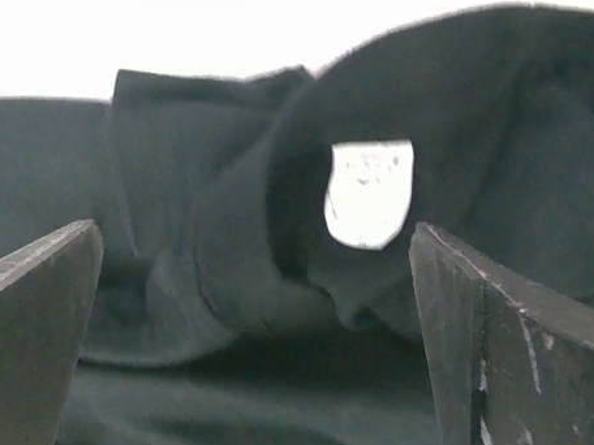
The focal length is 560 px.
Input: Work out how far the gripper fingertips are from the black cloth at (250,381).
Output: 81 millimetres from the fingertips.
